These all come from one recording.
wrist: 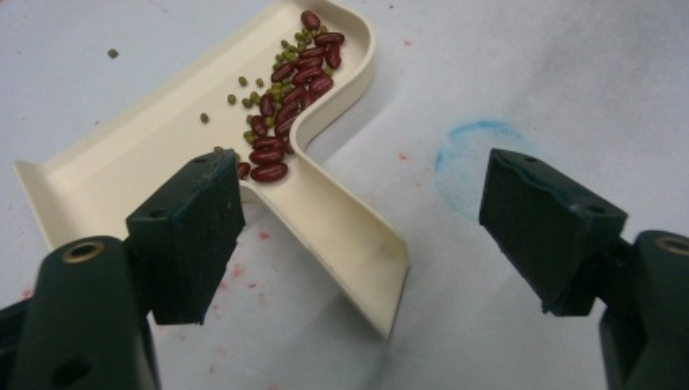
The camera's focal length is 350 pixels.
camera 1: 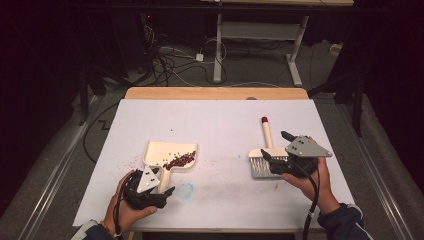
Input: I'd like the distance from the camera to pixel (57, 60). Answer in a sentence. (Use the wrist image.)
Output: Its depth is about 0.24 meters.
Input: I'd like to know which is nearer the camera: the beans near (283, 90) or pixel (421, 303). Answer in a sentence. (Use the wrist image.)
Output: Pixel (421, 303) is nearer the lens.
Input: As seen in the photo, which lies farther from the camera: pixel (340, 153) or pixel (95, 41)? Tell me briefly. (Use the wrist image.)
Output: Pixel (95, 41).
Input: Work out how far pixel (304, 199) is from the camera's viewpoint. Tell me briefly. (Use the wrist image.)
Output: Roughly 0.15 meters from the viewpoint.
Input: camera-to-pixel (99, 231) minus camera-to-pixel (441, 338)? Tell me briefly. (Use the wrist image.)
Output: Just about 0.04 meters.
